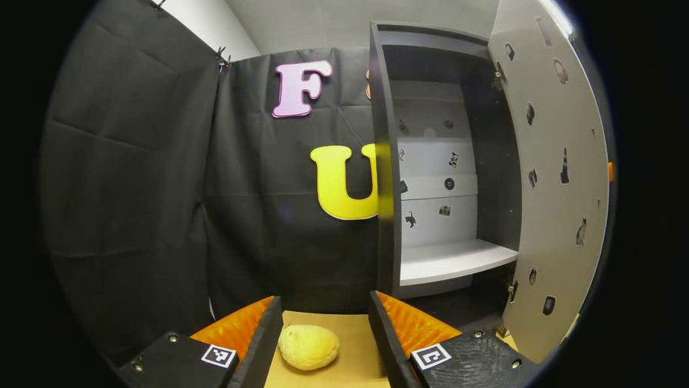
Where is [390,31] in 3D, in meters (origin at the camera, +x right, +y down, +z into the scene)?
(0.129, -0.465, 0.478)

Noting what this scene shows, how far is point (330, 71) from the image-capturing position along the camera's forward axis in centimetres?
105.1

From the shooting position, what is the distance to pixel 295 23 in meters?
2.076

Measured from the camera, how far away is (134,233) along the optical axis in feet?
2.055

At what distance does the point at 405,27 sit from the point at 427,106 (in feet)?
1.108

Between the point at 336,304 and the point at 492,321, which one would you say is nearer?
the point at 492,321

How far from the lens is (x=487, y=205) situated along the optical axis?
0.701 m

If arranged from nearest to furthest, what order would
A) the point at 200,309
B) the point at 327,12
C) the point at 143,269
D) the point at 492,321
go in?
the point at 492,321 → the point at 143,269 → the point at 200,309 → the point at 327,12

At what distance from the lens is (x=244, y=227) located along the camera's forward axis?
0.963m

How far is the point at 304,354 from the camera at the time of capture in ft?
1.640

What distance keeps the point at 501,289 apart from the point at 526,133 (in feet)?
1.598

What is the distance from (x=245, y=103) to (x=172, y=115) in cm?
38.7

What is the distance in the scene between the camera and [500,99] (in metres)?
0.541

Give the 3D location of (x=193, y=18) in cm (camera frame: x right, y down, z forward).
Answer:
(-117.4, -157.2, 112.0)

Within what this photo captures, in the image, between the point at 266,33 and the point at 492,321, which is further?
the point at 266,33

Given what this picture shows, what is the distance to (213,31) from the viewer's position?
1466mm

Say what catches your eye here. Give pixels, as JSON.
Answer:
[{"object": "grey cabinet", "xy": [384, 154]}]

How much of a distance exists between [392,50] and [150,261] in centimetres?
114.5
